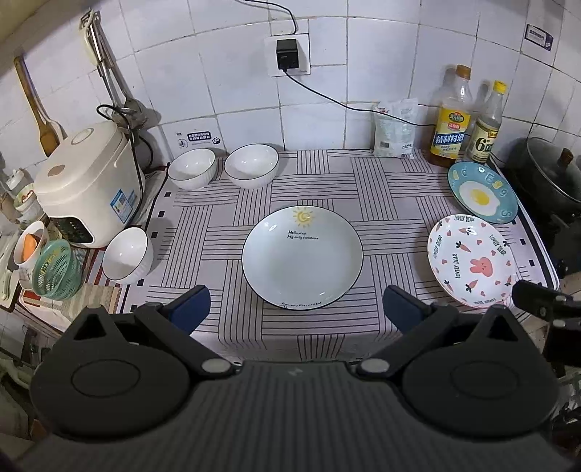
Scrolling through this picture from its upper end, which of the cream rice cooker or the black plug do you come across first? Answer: the black plug
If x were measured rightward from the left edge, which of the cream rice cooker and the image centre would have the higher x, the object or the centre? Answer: the centre
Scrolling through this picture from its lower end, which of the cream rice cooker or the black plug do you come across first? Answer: the cream rice cooker
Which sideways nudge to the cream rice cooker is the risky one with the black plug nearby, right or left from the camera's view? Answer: right
